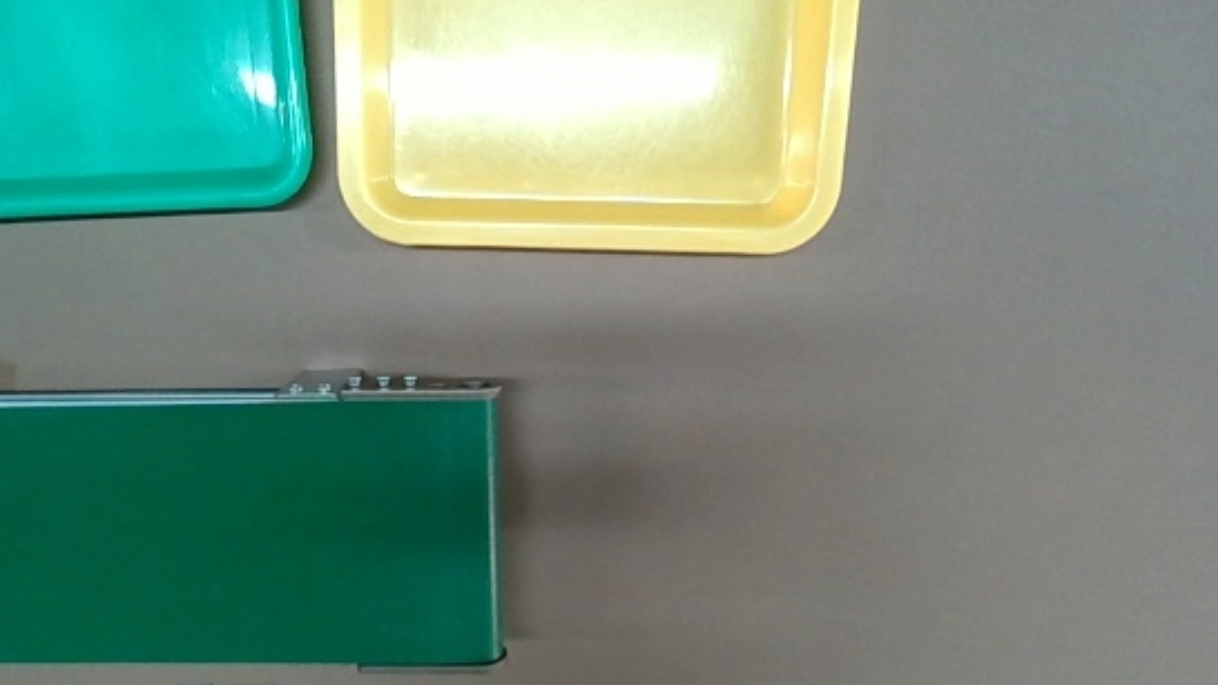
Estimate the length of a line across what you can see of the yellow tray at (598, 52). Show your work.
Real size ≈ 26.3 cm
Opposite edges: (337, 56), (851, 56)
Size in the image = 851 − 337 = 514 px
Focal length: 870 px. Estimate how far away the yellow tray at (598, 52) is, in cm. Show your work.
Depth = focal length × real size ÷ size in the image = 870 × 26.3 ÷ 514 = 44.5 cm
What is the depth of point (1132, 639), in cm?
53.9
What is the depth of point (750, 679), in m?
0.551
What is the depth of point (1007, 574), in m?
0.531
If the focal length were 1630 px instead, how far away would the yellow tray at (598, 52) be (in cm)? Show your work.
Depth = focal length × real size ÷ size in the image = 1630 × 26.3 ÷ 514 = 83.4 cm
